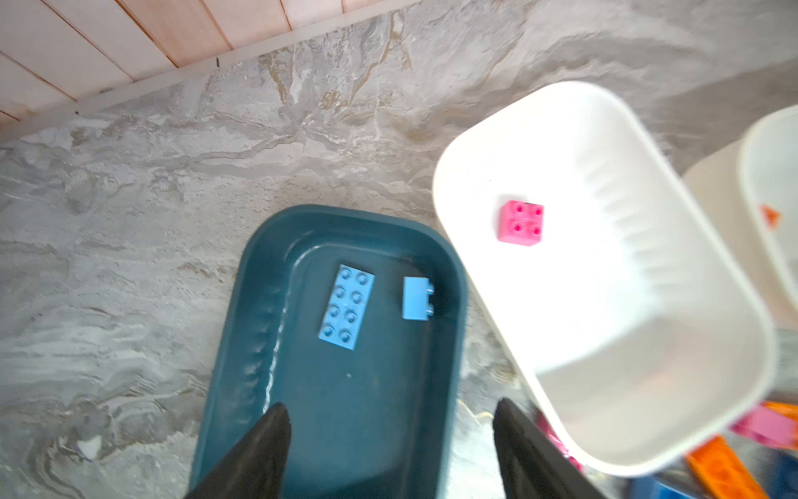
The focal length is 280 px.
How far must I push the gripper forward so the fingertips line up with the dark teal container at column 379, row 379? Round it. Use a full sentence.
=> Moving straight along its axis, the tool tip reaches the level of the dark teal container at column 379, row 379 after 0.11 metres.
